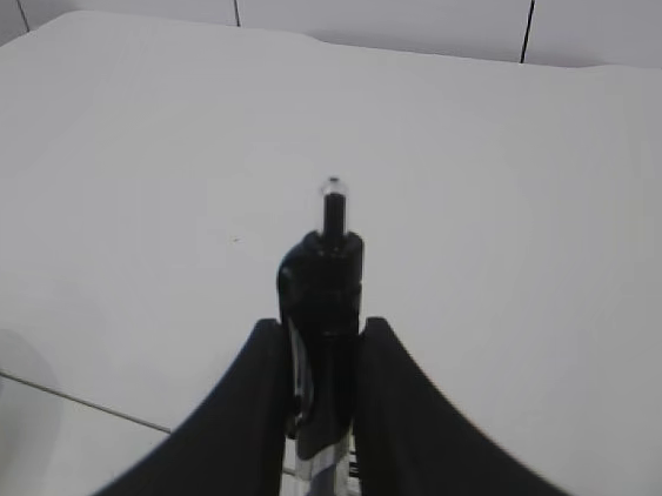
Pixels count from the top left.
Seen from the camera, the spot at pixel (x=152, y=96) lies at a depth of 0.672 m.
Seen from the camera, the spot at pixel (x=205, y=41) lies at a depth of 0.788 m.
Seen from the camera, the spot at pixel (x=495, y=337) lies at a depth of 0.391 m.
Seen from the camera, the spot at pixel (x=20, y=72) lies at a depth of 0.735 m.
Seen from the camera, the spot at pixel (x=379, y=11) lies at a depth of 0.734 m.
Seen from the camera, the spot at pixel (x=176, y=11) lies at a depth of 0.845 m.
